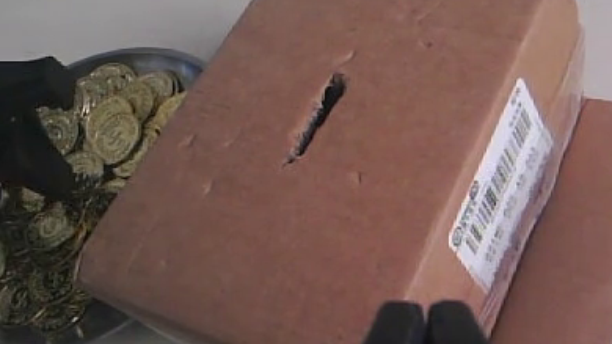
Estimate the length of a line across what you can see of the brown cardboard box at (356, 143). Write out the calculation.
Real span: about 15.6 cm
Edge pixels: (201, 77), (534, 220)
Span in pixels = sqrt((534 - 201)^2 + (220 - 77)^2) = 362 px
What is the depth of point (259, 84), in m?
0.324
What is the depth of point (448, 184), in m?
0.274
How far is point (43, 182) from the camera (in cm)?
41.5
